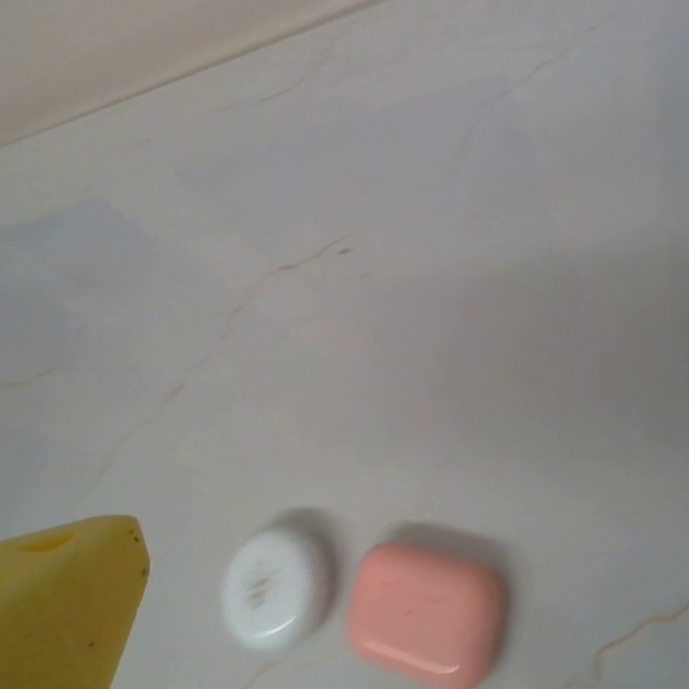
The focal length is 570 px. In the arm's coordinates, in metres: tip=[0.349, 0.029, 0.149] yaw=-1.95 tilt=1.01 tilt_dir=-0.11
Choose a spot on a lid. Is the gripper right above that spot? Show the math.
Lid: at (277, 577)
Where the gripper would land: (567, 597)
Offset right in the picture ~ -0.120 m
Offset up in the picture ~ 0.009 m
Picture right, in the arm's axes = (cos(yaw), sin(yaw)) = (cos(-1.95), sin(-1.95)) = (-0.370, -0.929)
Picture up, in the arm's axes = (-sin(yaw), cos(yaw)) = (0.929, -0.370)
Move = offset right * picture right + offset up * picture up = -0.120 * (-0.370, -0.929) + 0.009 * (0.929, -0.370) = (0.053, 0.108) m
New position = tip + move = (0.349, 0.029) + (0.053, 0.108) = (0.402, 0.137) m
Distance to move = sqrt(0.053**2 + 0.108**2) = 0.120 m
Lined up (within 0.02 m)? 0.120 >= 0.02, so no
